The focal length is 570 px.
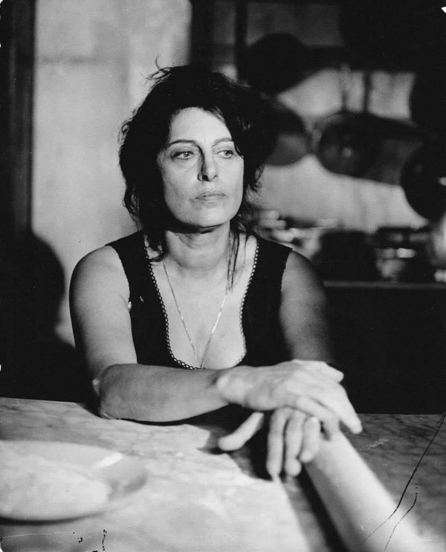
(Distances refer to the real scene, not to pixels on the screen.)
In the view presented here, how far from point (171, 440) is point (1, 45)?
3.54ft

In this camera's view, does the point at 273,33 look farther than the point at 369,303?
Yes

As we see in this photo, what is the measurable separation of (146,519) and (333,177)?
3.07 m

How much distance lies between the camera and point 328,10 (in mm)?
3473

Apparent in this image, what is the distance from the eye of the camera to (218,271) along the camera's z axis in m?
1.34

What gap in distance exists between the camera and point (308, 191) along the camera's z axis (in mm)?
3531

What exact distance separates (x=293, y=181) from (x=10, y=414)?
2.82 metres

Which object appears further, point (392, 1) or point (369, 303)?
point (369, 303)

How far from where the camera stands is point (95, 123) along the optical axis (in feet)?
5.37

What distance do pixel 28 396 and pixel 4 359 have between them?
15cm

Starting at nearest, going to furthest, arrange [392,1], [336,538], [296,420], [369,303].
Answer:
[336,538], [296,420], [392,1], [369,303]

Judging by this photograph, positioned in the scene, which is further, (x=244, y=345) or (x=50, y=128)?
(x=50, y=128)

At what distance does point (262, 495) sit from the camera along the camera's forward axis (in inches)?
28.7

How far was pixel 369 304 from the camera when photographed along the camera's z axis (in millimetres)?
2275

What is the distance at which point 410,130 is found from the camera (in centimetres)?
349

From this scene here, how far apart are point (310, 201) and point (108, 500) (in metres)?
3.00

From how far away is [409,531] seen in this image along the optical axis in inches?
28.0

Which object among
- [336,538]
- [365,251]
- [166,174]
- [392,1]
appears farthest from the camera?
[365,251]

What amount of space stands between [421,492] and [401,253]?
6.58 ft

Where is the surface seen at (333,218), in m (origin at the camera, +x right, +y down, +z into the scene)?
(0.69, -0.36, 3.55)

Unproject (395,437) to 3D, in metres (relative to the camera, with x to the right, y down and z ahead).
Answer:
(0.27, 0.25, 0.89)

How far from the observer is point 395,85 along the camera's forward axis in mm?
3467

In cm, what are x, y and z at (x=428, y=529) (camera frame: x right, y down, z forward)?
(26, 32, 71)
